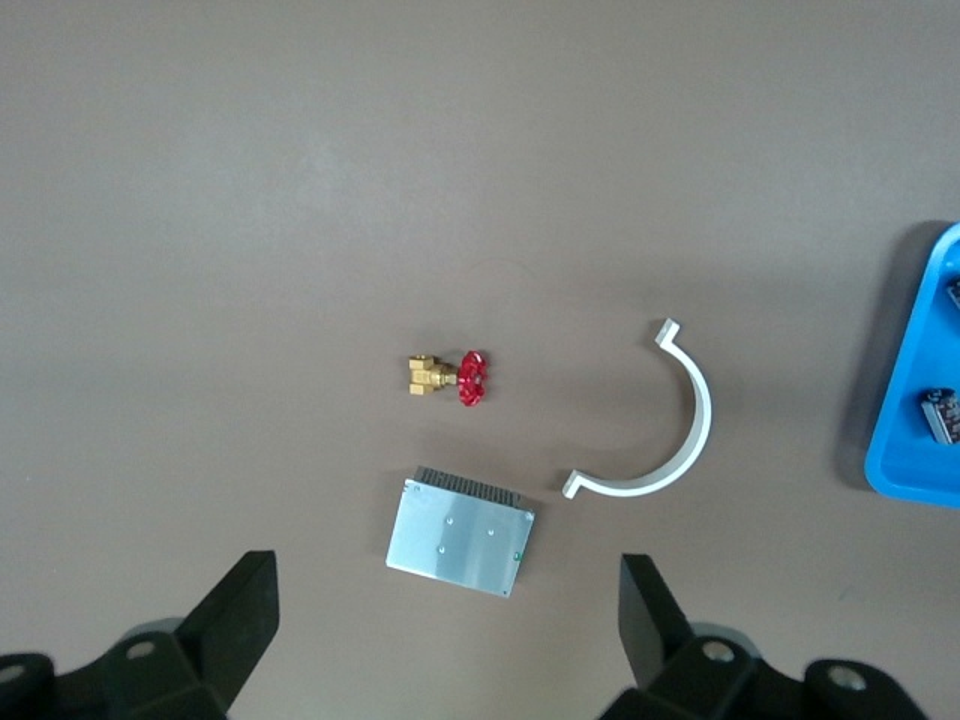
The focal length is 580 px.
**Is the grey metal box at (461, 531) positioned less than 80 centimetres from the arm's fingertips?**
Yes

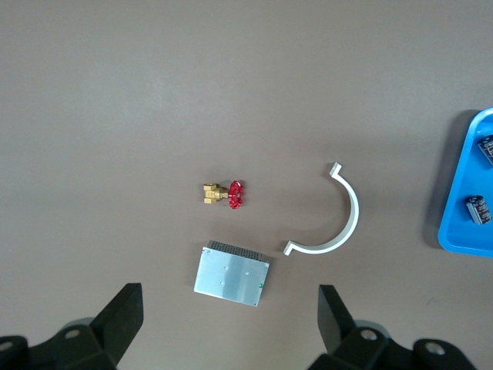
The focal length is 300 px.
**Is the grey metal box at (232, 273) positioned less than 30 centimetres from the arm's fingertips?**
No

